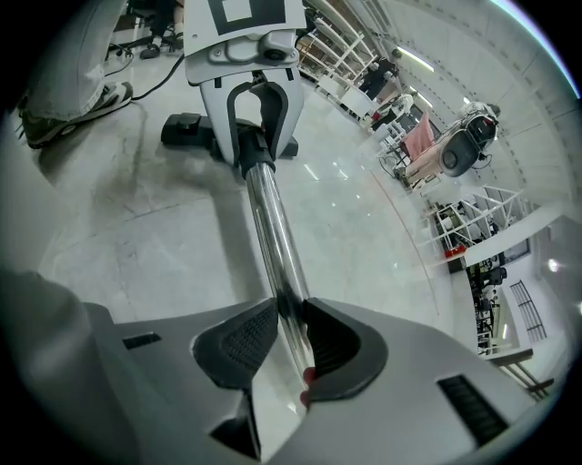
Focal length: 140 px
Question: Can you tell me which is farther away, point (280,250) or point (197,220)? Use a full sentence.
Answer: Comparing point (197,220) and point (280,250), the more distant object is point (197,220).

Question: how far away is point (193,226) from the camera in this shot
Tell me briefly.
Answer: By my estimate, point (193,226) is 14.0 centimeters from the camera.

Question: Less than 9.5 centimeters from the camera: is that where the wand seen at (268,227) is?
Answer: No.

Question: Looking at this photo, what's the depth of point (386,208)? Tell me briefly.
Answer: From the lens, point (386,208) is about 50.0 centimeters away.

